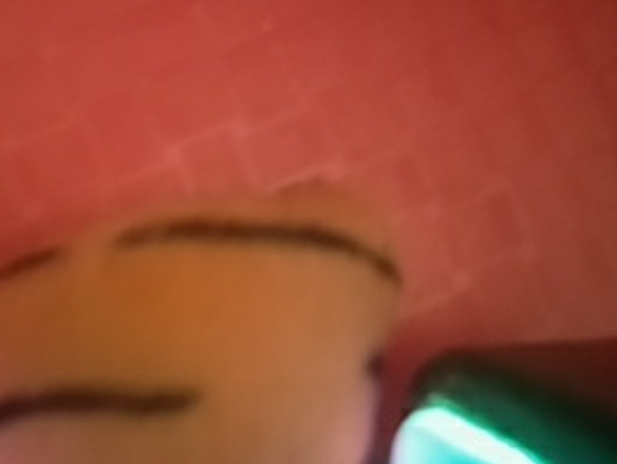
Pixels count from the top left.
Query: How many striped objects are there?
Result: One
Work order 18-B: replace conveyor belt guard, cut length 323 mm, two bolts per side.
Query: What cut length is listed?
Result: 323 mm
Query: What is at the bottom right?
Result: A dark green object with a bright, pale green area
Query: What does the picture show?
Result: A blurry close-up of a rounded orange object with dark stripes against a red surface patterned with squares, with a dark green, brightly lit object in a corner.
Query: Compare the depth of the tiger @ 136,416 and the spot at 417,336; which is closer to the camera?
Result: the tiger @ 136,416
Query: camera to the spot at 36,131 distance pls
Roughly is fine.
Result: 8cm
